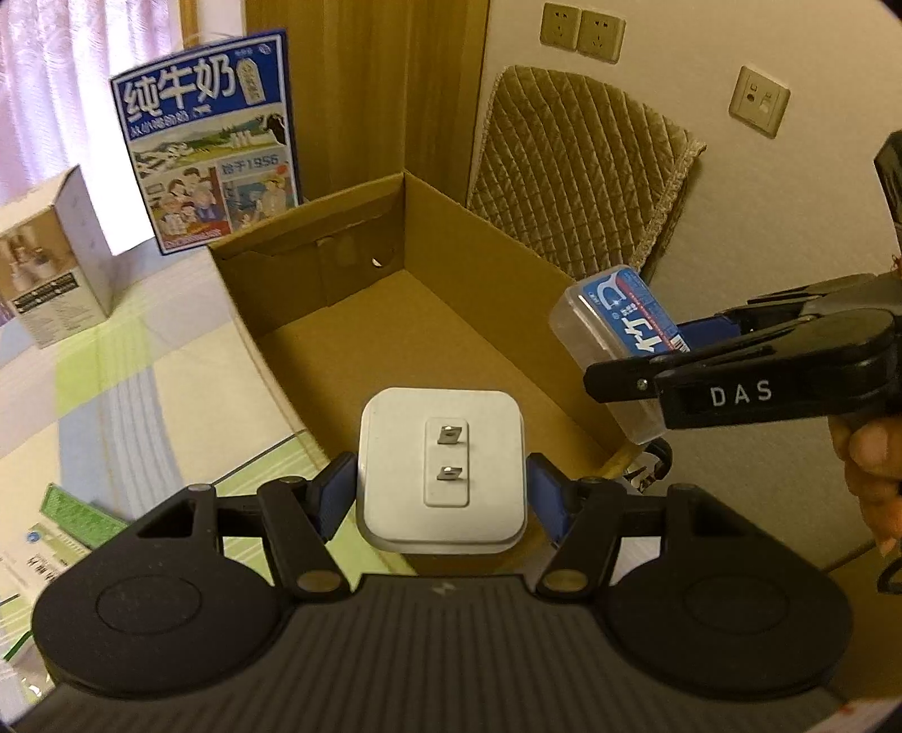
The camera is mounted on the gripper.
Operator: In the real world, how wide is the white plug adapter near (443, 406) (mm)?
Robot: 55mm
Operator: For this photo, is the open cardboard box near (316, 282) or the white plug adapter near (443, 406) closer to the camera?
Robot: The white plug adapter
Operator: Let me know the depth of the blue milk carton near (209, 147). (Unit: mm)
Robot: 413mm
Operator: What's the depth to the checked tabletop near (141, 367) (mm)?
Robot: 375mm
